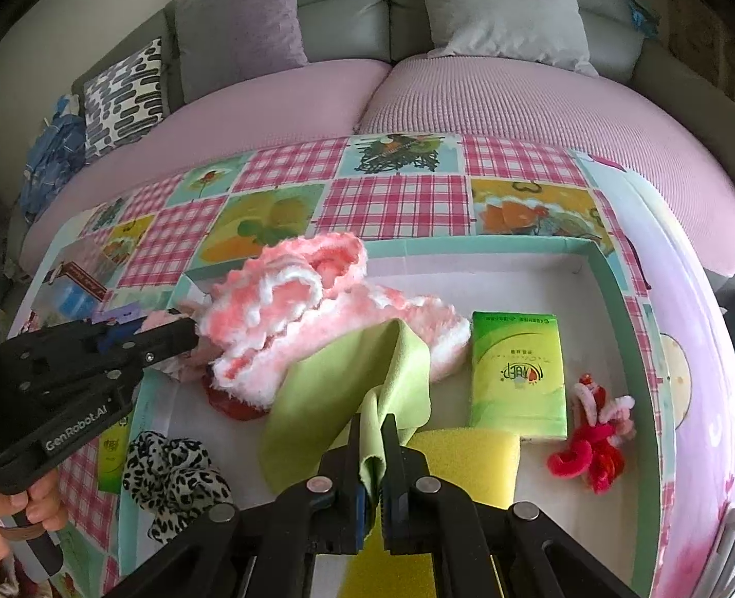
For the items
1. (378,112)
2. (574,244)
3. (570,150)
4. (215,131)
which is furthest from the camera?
(215,131)

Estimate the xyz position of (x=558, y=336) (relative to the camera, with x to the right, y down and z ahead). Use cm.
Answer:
(9.6, 1.6, 13.8)

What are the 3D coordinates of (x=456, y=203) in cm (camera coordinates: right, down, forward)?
(7.1, -7.9, 24.2)

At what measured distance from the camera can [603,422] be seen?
109 mm

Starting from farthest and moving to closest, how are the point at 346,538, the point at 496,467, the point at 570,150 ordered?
the point at 570,150 > the point at 496,467 > the point at 346,538

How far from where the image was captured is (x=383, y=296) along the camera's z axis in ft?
0.488

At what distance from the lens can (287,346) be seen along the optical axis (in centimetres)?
13.4

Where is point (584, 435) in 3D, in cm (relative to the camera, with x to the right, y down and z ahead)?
(10.1, 5.9, 11.0)

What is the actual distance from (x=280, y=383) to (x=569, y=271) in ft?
0.598

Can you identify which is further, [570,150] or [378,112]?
[378,112]

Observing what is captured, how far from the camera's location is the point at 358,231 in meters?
0.242

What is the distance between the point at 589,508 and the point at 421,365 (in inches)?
4.61

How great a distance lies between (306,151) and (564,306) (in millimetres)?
306

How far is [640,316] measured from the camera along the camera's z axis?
0.502ft

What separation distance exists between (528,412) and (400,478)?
0.076 meters

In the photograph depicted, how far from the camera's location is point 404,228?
235 mm

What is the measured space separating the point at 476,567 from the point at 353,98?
0.625m

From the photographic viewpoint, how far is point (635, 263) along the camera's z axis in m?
0.177

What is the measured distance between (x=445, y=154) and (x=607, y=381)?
0.812ft

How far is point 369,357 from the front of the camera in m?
0.136

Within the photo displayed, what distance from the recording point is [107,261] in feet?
0.951

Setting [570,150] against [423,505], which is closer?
[423,505]

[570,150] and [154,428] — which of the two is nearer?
[154,428]
